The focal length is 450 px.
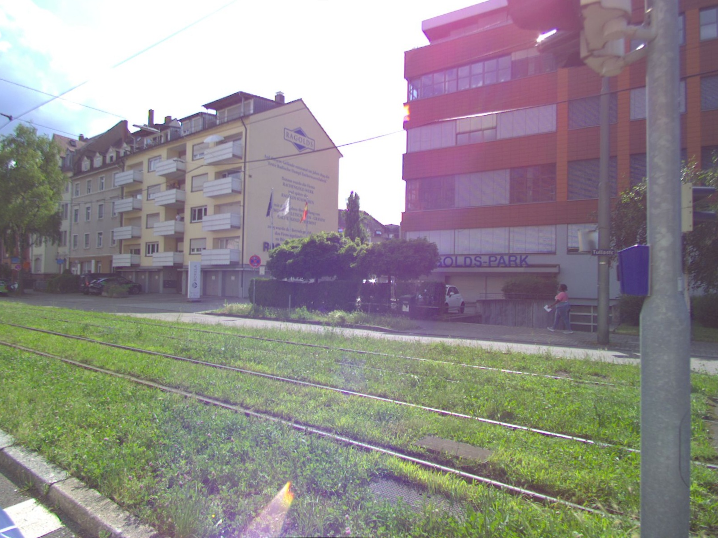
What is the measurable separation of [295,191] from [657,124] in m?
39.6

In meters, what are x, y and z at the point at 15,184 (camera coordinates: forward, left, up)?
(36.71, 29.73, 7.08)

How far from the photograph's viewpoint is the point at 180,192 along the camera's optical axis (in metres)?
40.1

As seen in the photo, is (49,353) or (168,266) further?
(168,266)

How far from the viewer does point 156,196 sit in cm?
4136

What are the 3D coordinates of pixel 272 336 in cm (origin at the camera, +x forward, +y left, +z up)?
(1174, 229, -173)

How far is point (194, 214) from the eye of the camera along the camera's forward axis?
41606 mm

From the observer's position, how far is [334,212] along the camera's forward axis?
45177mm

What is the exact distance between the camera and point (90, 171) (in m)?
54.0

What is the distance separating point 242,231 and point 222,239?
2.71 metres

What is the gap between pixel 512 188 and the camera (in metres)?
33.7

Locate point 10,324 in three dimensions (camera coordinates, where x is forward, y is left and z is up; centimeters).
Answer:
(1355, 1114, -173)

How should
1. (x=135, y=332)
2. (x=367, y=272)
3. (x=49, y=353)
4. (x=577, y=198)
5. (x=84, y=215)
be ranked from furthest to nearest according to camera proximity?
(x=84, y=215), (x=577, y=198), (x=367, y=272), (x=135, y=332), (x=49, y=353)

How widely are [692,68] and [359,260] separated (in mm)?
19445

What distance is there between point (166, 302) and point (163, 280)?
11.4 metres

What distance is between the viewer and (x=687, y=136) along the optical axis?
179 cm

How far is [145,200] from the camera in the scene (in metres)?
44.4

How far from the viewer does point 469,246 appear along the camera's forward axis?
34.9 metres

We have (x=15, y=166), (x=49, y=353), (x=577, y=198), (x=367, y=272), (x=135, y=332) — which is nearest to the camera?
(x=49, y=353)

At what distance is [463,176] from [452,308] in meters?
17.2

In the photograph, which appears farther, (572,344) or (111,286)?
(111,286)

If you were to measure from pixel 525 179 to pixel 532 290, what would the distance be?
9.36 m

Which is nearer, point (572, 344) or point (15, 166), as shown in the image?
point (572, 344)
